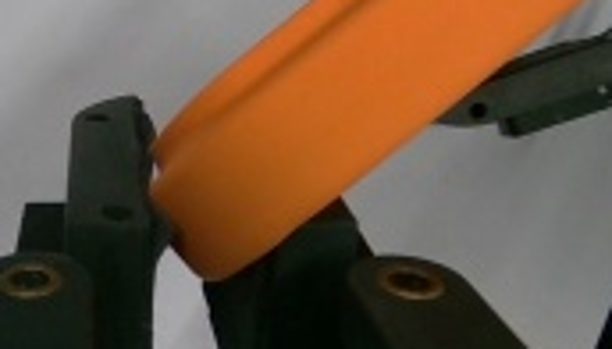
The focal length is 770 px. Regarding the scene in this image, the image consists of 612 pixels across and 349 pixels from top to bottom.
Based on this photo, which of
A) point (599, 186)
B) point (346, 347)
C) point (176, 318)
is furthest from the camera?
point (599, 186)

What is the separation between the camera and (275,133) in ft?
0.295

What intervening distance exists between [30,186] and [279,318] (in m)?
0.173

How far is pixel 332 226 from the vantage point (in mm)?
91

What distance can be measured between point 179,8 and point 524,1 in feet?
0.698

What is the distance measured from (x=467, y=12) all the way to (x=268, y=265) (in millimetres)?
35

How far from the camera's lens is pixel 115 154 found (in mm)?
99

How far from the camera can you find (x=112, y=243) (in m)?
0.082

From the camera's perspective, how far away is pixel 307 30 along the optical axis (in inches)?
3.56

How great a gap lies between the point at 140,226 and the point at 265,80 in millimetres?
22

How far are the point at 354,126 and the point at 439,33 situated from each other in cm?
1.3

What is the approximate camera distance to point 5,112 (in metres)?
0.244

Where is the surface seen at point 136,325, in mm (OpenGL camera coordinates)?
(-18, -17, -83)

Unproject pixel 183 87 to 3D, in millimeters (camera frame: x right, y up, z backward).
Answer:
(-44, 31, -275)

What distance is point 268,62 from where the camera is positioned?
91 millimetres

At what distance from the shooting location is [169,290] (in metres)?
0.246

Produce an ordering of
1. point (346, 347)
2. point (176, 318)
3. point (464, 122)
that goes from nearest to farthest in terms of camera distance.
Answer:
point (346, 347) < point (464, 122) < point (176, 318)

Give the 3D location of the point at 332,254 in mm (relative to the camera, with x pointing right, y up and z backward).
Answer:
(2, -9, -89)

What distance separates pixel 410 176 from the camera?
30.2 centimetres

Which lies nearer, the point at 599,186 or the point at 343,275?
the point at 343,275

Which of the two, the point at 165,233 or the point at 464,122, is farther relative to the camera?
the point at 464,122
